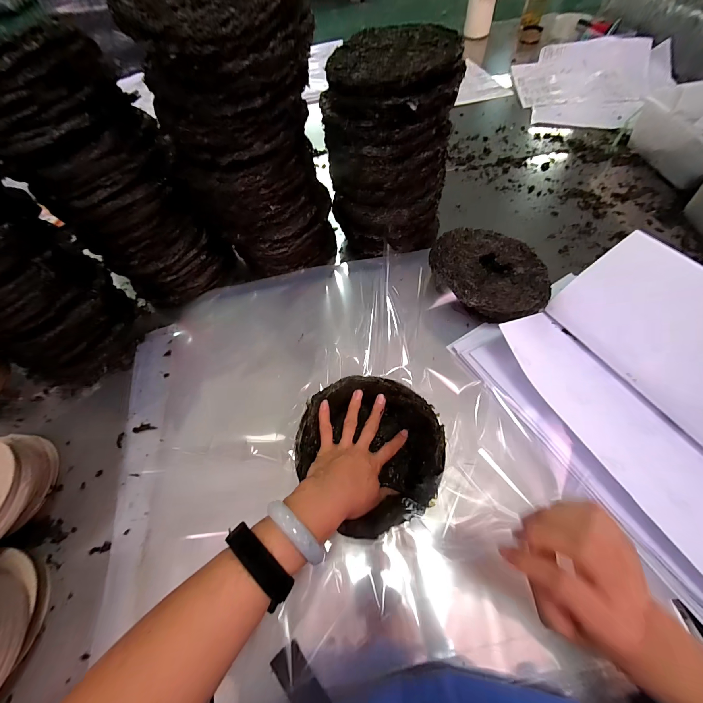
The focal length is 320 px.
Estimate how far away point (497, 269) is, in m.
0.537
